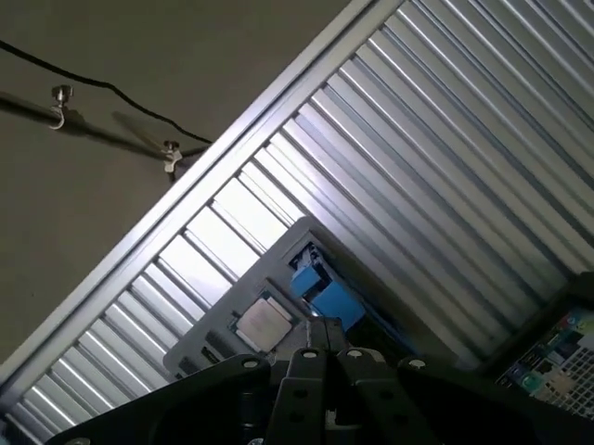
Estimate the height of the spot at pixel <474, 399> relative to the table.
It's 274 mm up.
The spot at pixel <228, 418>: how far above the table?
Its height is 262 mm.
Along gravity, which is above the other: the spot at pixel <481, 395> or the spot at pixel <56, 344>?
The spot at pixel <481, 395> is higher.
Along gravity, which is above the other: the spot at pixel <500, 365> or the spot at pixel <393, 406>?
It's the spot at pixel <393, 406>.
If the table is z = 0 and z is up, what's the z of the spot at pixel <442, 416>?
It's 267 mm up.
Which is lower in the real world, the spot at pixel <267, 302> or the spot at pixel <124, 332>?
It's the spot at pixel <124, 332>.
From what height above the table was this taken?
It's 362 mm up.
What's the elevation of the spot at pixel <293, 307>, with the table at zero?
Its height is 17 mm.
